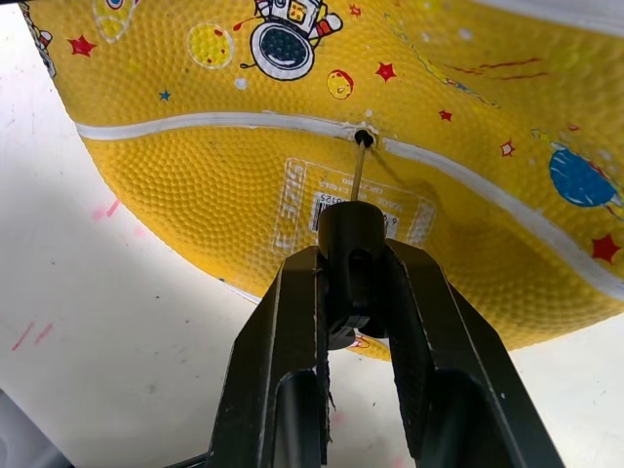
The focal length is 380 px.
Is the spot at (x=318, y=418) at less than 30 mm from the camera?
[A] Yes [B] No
B

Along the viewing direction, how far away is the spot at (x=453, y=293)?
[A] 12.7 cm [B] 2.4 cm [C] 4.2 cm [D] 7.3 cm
D

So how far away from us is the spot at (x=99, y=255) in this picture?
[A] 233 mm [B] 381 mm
A

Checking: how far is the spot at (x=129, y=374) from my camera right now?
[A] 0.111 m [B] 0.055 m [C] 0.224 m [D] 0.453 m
C

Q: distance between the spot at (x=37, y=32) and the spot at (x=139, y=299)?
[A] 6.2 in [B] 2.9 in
A

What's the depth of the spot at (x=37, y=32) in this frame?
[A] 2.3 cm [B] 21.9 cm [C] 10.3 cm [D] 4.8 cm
C

